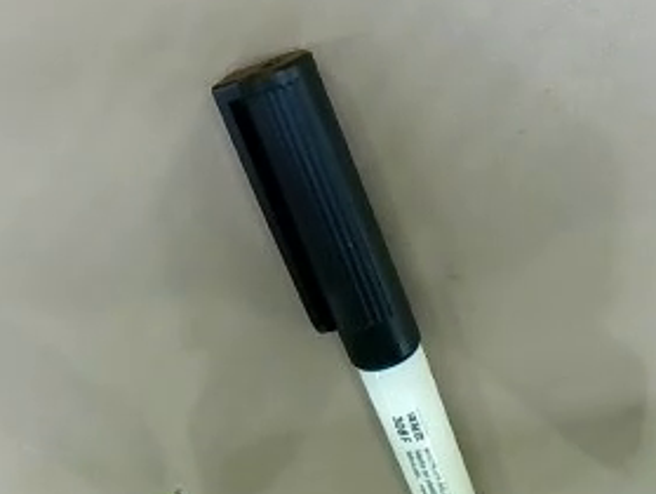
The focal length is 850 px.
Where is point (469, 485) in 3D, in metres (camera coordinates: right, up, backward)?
(0.026, -0.044, -0.152)

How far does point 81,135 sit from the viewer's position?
132 millimetres

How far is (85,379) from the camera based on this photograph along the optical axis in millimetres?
149

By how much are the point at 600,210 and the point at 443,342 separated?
0.04m

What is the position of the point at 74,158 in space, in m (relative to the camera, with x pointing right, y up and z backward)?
(-0.041, 0.014, -0.134)

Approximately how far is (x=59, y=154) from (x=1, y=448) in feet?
0.20

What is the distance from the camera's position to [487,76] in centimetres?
12.7

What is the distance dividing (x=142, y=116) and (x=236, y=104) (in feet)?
0.06

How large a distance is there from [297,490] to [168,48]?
0.08 m

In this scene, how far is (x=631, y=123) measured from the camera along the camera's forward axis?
0.421ft

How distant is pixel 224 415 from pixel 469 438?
4.5 cm

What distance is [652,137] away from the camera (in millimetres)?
129

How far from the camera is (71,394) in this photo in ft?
0.49

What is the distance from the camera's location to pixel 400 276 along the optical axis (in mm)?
139

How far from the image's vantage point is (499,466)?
0.504 feet

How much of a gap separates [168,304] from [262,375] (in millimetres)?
21

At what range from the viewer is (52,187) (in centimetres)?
13.5

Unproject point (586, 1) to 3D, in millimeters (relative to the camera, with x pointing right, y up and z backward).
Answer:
(39, 37, -122)
